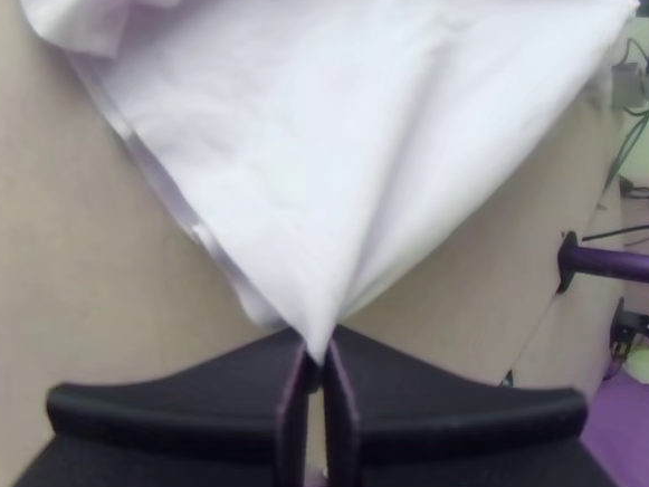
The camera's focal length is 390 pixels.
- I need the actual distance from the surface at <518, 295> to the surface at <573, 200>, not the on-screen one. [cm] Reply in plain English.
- Looks like 15.0 cm.
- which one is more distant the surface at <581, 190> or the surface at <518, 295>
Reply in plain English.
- The surface at <581, 190> is the more distant one.
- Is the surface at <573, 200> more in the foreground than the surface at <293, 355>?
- No.
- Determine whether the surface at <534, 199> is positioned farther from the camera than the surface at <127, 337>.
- Yes.
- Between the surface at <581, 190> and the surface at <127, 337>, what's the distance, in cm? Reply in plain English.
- About 45.7 cm, straight-line.
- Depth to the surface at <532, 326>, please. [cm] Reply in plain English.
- 33.0 cm or so.
